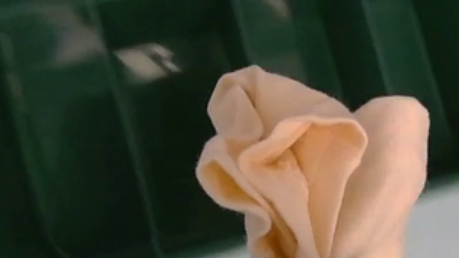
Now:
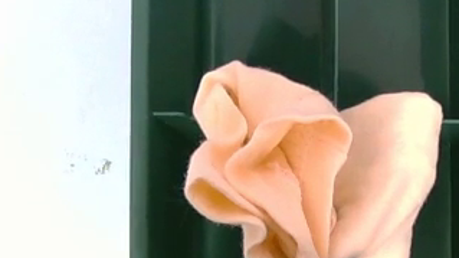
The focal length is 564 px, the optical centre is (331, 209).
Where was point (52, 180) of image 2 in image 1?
out of view
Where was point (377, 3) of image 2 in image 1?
out of view
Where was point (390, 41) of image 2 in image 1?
out of view
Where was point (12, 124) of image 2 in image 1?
out of view
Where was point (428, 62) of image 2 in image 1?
out of view
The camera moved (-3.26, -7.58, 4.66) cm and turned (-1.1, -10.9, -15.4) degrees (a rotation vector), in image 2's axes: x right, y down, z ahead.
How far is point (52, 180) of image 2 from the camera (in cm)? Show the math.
Match in image 1: out of view, so can't triangulate
Depth by eye ≈ 25.5 cm
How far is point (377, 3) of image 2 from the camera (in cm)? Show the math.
Match in image 1: out of view, so can't triangulate
Depth by eye ≈ 26.2 cm
